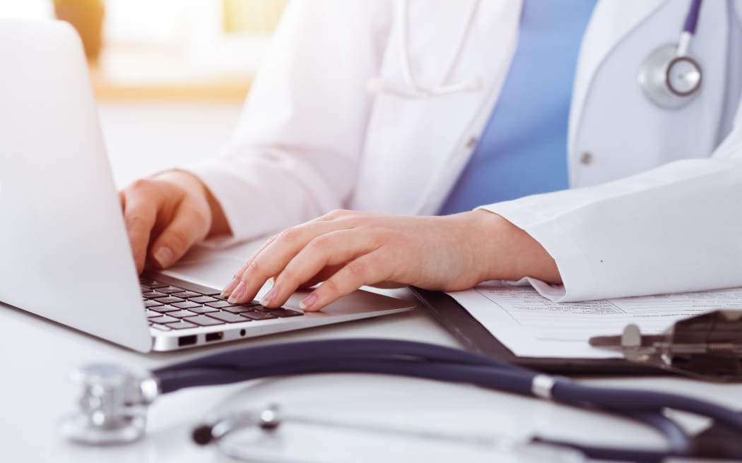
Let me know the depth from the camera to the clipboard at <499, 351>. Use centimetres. About 77.7 cm.
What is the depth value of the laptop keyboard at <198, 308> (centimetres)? About 87.3 cm.
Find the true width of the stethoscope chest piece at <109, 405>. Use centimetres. About 4.9 cm.
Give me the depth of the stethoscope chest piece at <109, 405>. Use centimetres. About 66.2 cm.
